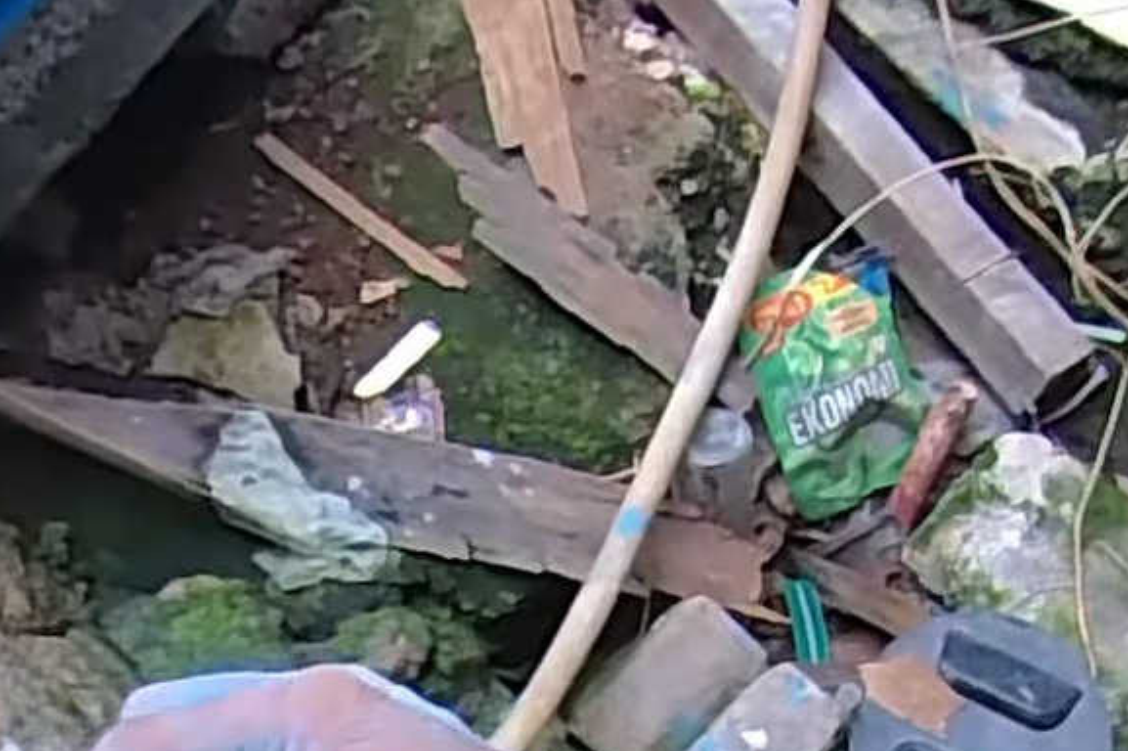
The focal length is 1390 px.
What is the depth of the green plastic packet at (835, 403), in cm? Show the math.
Edges: (783, 271), (858, 508)
Physical size ≈ 15.2 cm
Size in pixels = √((858 - 783)² + (508 - 271)²) = 249 px
Depth = focal length × physical size / size in pixels = 1390 × 15.2 / 249 = 84.9 cm
